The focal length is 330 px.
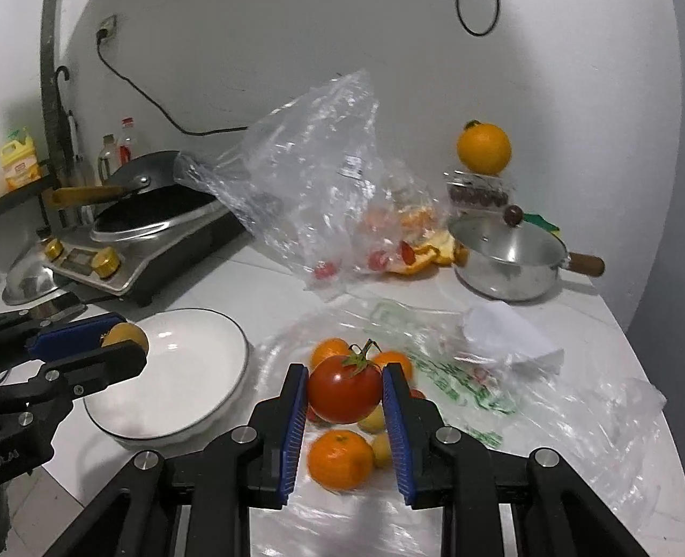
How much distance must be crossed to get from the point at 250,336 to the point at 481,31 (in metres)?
0.66

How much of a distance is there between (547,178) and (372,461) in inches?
25.16

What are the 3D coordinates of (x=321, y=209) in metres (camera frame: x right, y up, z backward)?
(-0.027, 0.089, -0.419)

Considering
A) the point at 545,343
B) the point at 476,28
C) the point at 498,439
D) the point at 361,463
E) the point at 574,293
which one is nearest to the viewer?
the point at 361,463

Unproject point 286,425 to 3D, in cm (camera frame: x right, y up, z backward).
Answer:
(-1.5, -3.9, -8.1)

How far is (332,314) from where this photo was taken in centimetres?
29.6

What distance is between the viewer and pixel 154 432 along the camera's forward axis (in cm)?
22.1

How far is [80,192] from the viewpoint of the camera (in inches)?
12.66

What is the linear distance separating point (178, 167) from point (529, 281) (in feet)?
1.88

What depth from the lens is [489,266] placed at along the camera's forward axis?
1.223 ft

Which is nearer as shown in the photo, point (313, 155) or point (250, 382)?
point (250, 382)

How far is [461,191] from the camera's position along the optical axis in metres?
0.54

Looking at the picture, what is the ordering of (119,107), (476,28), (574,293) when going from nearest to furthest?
(574,293) → (476,28) → (119,107)

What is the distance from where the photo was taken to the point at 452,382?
10.55 inches

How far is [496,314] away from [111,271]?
0.42 m

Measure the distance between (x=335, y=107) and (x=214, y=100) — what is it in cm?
45.8

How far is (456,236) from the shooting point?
0.41 metres

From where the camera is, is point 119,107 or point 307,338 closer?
point 307,338

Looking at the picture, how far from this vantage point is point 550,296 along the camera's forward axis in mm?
389

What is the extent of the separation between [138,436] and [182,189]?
0.44m

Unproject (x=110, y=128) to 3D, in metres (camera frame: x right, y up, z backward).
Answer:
(-0.716, 0.467, -0.757)

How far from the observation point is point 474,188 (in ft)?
1.73

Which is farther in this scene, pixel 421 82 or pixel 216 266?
pixel 421 82
